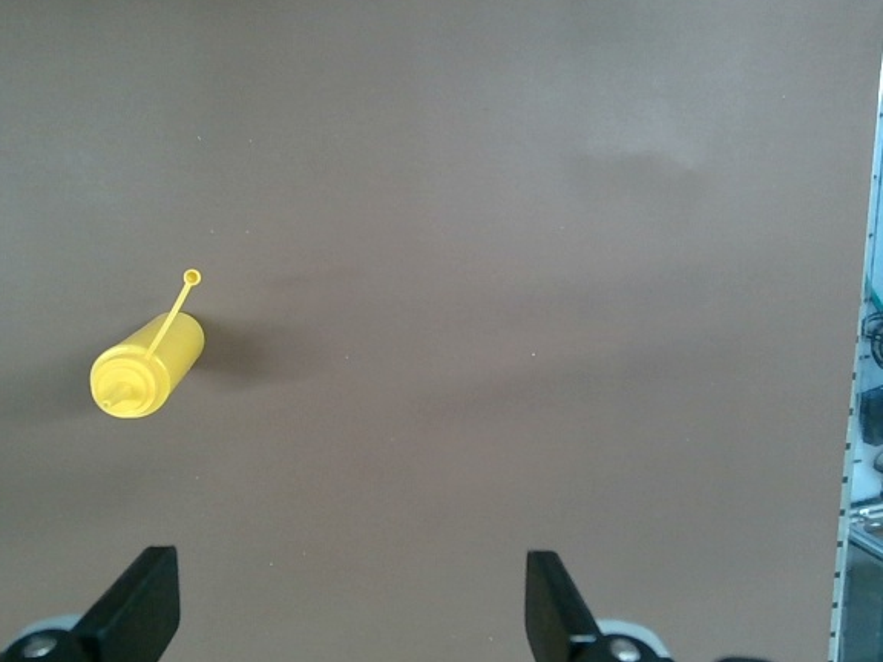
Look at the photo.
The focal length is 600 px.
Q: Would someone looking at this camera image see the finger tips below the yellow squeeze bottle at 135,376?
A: yes
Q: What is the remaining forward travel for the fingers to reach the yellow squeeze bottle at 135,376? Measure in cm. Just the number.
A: 19.8
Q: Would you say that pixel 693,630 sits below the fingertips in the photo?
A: yes
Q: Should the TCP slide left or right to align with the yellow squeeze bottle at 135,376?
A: left
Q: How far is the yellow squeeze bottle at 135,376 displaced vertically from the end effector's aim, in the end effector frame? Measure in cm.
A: 2.0 up
